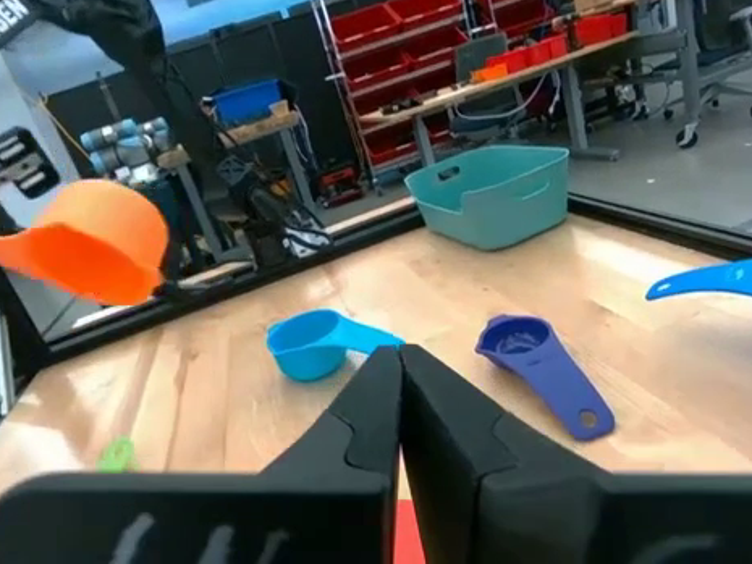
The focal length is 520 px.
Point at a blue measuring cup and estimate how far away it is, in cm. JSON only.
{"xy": [311, 340], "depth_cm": 47.4}
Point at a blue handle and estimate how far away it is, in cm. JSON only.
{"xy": [731, 278], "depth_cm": 32.3}
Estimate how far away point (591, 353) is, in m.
0.371
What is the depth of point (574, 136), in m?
3.589
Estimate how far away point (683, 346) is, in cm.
34.5
